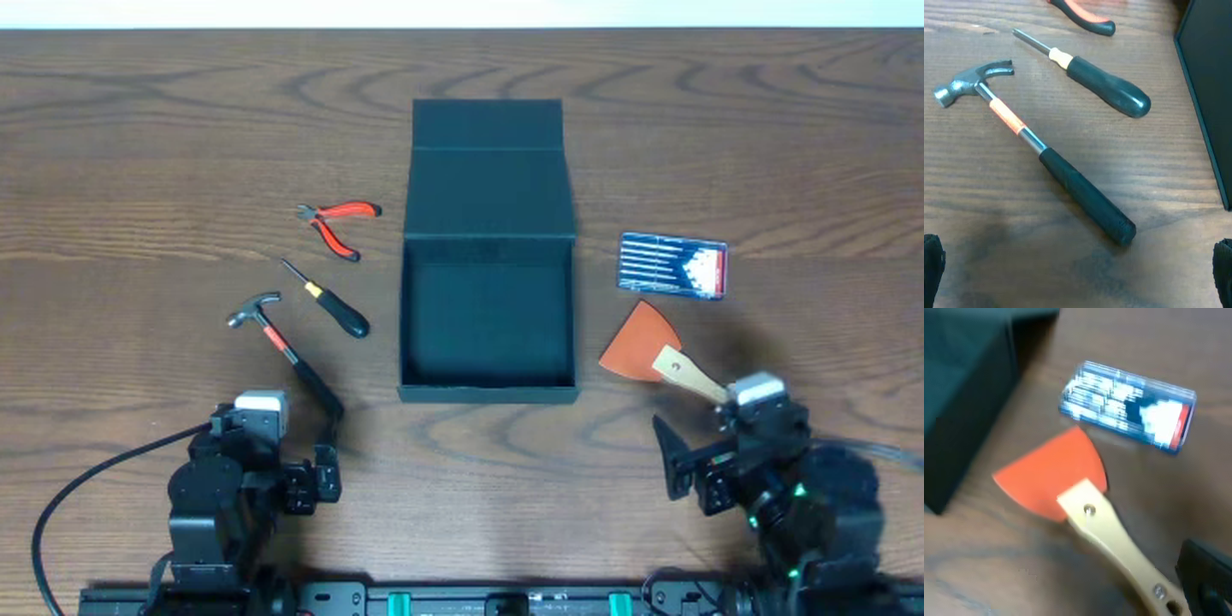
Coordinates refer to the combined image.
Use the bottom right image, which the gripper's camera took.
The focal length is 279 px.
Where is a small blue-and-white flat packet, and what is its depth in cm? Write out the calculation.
Pixel: (1127, 405)
Endpoints: (1065, 386), (1190, 424)
Span in the image = sqrt((1190 - 1065)**2 + (424 - 386)**2) = 131 px
Real span ~ 13.6 cm
Depth = focal length * real span / span in the image = 279 * 13.6 / 131 = 29.0 cm
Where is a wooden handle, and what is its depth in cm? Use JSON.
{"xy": [1111, 537], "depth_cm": 21.4}
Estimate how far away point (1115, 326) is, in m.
0.379
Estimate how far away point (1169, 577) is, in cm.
21.0
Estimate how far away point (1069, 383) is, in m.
0.315
